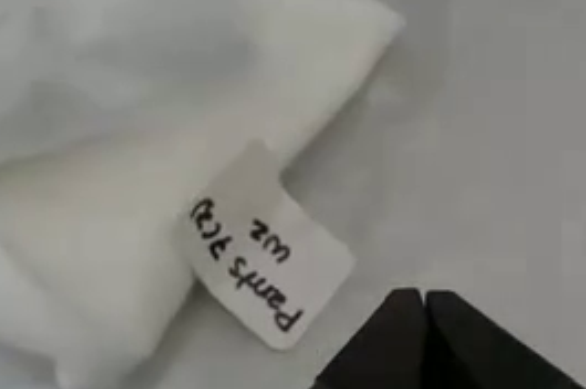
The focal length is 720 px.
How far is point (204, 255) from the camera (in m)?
0.204
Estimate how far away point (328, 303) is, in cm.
20.7
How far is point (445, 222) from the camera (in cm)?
22.7
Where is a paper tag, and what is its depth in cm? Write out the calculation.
Location: (268, 259)
Edge pixels: (217, 298), (303, 212)
Apparent size = √((303 − 217)² + (298 − 212)²) = 122 px
Physical size ≈ 3.6 cm
Distance from the camera = focal length × physical size ÷ apparent size = 720 × 3.6 ÷ 122 = 21.2 cm
